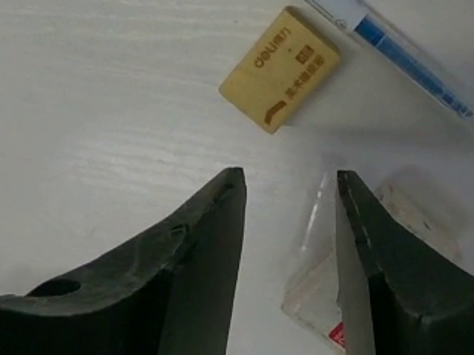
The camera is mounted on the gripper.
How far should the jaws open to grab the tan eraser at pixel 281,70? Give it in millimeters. 22
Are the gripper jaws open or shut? The gripper jaws are open.
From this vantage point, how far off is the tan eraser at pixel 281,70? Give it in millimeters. 171
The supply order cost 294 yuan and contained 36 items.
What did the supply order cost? The supply order cost 294 yuan.
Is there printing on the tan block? Yes, the tan block has printing on it.
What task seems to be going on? Picking up small items from a table
